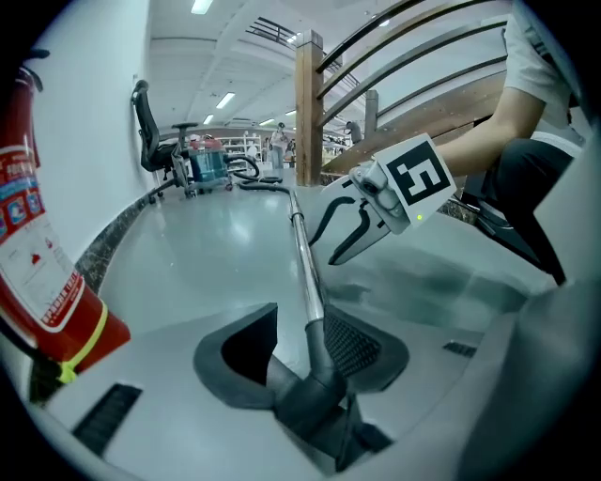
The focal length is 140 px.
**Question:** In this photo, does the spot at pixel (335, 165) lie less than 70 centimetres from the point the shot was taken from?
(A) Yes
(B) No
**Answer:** B

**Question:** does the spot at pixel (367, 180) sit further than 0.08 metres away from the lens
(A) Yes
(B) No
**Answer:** A

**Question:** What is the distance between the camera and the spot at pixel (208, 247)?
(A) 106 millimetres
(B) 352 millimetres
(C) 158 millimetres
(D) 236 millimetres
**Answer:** B

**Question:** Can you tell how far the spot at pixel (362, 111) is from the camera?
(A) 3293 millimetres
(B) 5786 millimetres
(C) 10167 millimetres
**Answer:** A

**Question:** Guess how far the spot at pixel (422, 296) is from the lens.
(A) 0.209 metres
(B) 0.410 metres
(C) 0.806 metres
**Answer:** A

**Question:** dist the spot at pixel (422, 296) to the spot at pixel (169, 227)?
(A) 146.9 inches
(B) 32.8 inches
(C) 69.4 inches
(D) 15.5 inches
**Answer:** B

